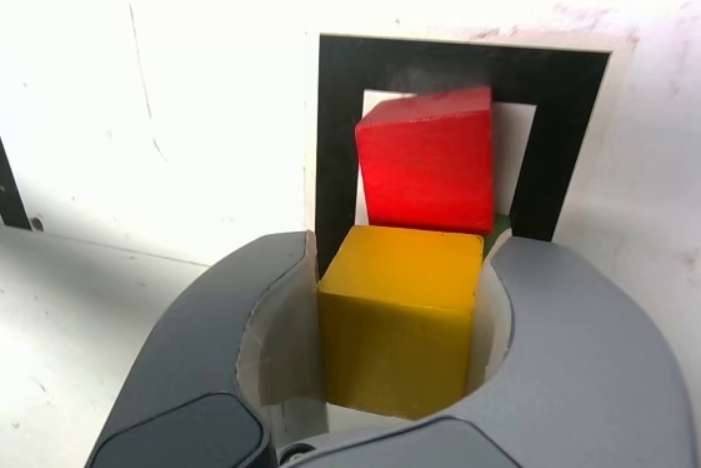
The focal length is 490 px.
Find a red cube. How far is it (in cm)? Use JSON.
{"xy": [424, 144], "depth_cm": 14.6}
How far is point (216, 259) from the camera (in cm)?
24.6
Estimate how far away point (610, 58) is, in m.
0.155
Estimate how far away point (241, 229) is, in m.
0.232
